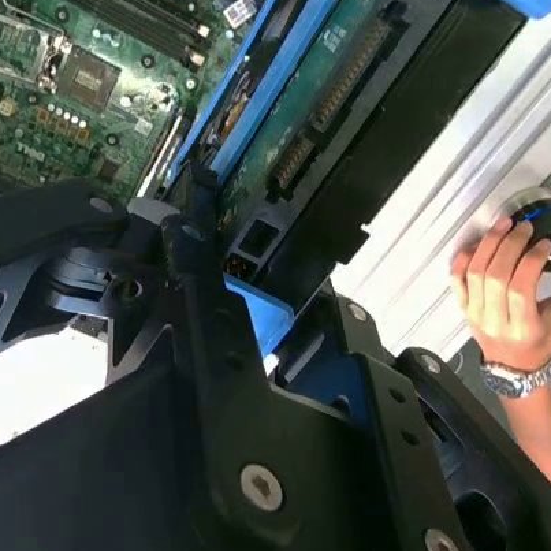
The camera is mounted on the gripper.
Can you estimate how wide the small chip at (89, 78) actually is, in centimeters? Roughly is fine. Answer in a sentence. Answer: I'd estimate 4 centimeters.
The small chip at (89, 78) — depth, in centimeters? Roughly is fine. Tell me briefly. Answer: Around 45 centimeters.
